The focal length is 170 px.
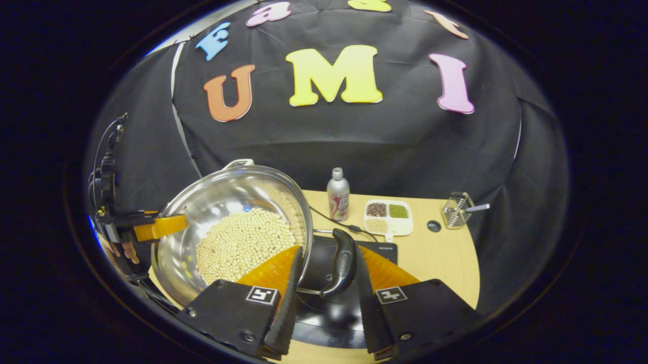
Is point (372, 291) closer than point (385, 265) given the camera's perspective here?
Yes

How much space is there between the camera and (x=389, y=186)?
703 millimetres

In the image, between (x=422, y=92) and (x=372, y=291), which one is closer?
(x=372, y=291)

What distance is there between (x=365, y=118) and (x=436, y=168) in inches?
15.40

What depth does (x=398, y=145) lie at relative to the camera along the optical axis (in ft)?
1.913

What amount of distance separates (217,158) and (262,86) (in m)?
0.482

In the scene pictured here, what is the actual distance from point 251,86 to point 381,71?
523 millimetres

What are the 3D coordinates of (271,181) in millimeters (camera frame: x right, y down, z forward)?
(-77, -7, 223)

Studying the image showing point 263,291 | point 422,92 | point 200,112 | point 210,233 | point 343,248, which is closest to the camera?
point 263,291

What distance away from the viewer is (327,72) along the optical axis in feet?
1.541

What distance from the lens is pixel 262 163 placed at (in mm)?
754

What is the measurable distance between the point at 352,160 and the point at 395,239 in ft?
1.307

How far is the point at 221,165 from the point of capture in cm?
74.7

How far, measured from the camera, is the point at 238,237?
20.5cm

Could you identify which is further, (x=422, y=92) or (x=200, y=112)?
(x=200, y=112)

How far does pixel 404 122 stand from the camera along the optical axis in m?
0.520

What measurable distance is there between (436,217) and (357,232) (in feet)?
0.965

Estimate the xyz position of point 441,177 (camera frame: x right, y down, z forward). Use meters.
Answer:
(0.525, -0.040, 0.601)

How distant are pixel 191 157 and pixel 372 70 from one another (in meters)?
0.999

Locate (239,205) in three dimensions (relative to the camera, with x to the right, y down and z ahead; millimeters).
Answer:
(-145, 38, 246)

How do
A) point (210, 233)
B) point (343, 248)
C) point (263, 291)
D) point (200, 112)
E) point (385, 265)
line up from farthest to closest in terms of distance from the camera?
point (200, 112)
point (210, 233)
point (343, 248)
point (385, 265)
point (263, 291)

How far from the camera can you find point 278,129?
64.4 centimetres

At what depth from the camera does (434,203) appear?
0.518 m
